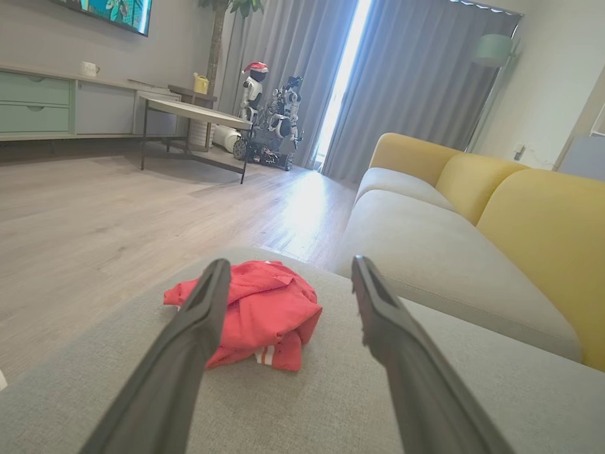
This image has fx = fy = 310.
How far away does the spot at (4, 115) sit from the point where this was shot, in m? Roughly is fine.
about 1.4 m
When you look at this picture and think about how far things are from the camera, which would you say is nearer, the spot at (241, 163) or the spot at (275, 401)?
the spot at (275, 401)
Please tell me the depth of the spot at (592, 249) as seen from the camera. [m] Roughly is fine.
about 0.8 m
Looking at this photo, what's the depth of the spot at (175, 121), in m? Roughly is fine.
about 2.7 m
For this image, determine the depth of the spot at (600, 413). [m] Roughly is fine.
about 0.4 m
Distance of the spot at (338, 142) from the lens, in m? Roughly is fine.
about 3.8 m
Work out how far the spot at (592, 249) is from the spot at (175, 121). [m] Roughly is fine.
about 2.8 m
